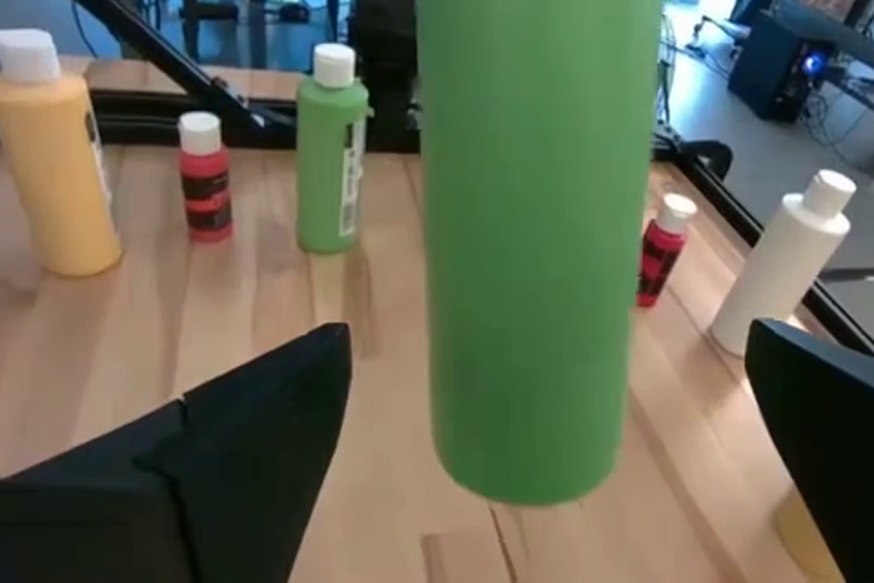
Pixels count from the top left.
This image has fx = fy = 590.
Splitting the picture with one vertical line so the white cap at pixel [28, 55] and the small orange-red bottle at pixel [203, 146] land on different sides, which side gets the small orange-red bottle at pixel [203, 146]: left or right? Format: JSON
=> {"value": "right"}
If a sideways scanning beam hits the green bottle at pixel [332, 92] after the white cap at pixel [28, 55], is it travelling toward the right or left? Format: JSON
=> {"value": "right"}
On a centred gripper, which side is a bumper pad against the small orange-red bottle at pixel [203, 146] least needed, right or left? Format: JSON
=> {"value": "right"}
